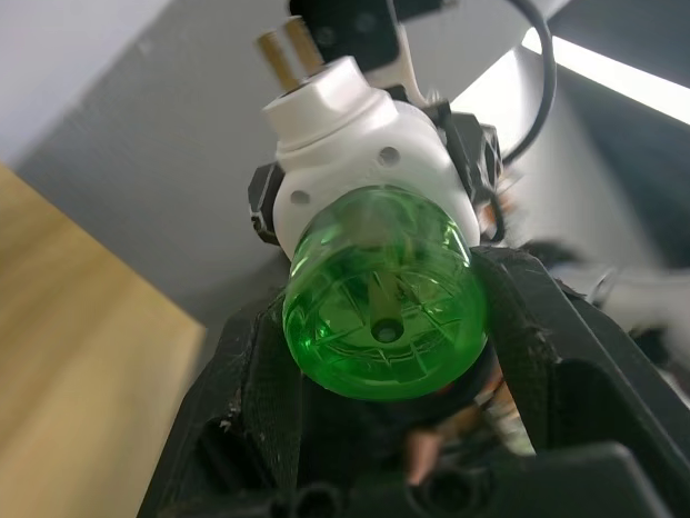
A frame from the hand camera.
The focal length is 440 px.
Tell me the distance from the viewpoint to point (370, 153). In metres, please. roughly 0.114 m
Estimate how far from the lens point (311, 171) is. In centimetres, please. roughly 11.8 cm
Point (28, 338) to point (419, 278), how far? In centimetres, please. roughly 38.3 cm
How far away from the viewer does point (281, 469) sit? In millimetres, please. roughly 73 mm
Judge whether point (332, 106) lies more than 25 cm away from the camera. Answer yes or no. no
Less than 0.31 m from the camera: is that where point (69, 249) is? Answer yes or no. no
